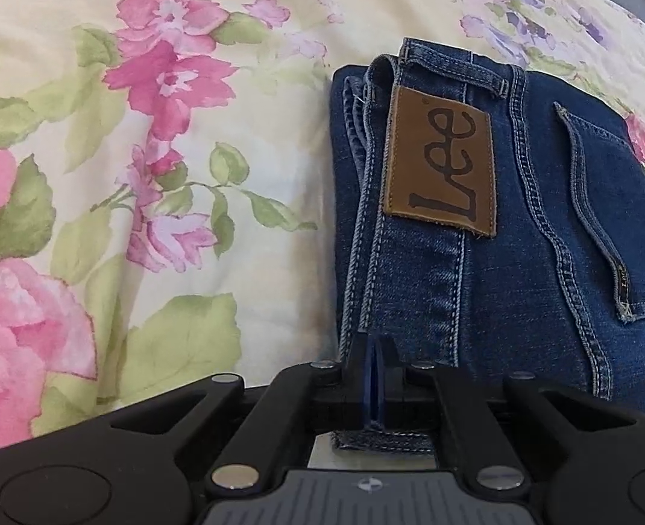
Operator: checking depth order, point x=359, y=274 or point x=539, y=200 nearer the camera?
Robot: point x=359, y=274
Operator: camera to point x=621, y=112 distance pls
In metres, please.
Robot: 0.361 m
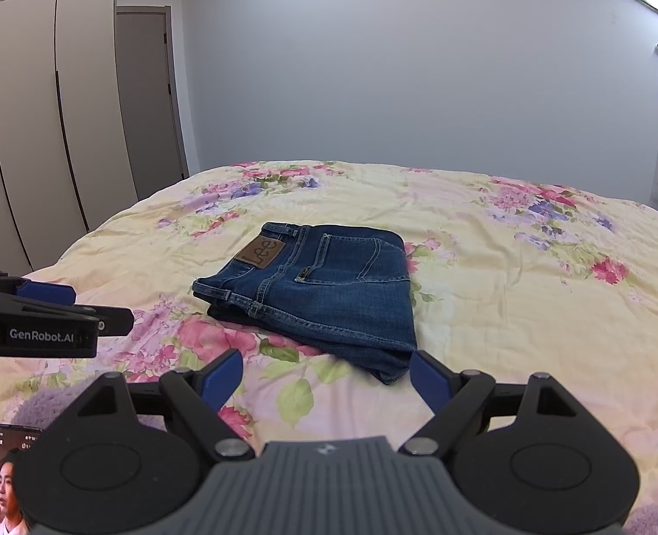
Operator: checking depth order, point x=396, y=138 or point x=151, y=372 nearer the camera?
Robot: point x=151, y=372
Operator: camera to point x=560, y=355 distance pls
In metres, please.
Robot: 0.300 m
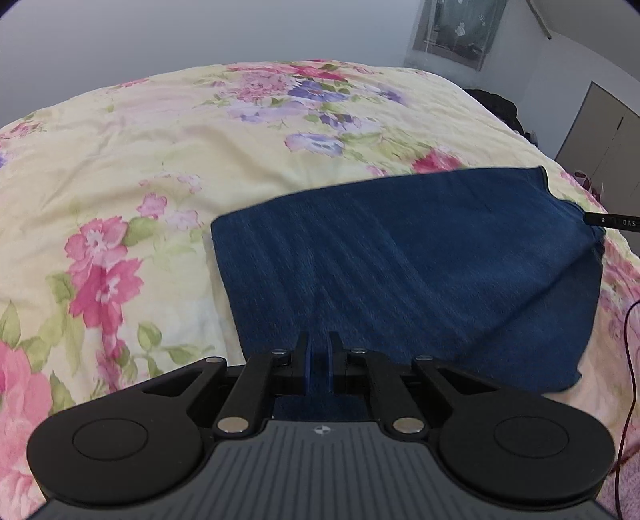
Operator: checking depth order, point x=428, y=42 or point x=513, y=97 nearer the camera?
Robot: point x=428, y=42
Operator: camera to point x=71, y=327 distance pls
In metres, please.
Robot: 0.162 m
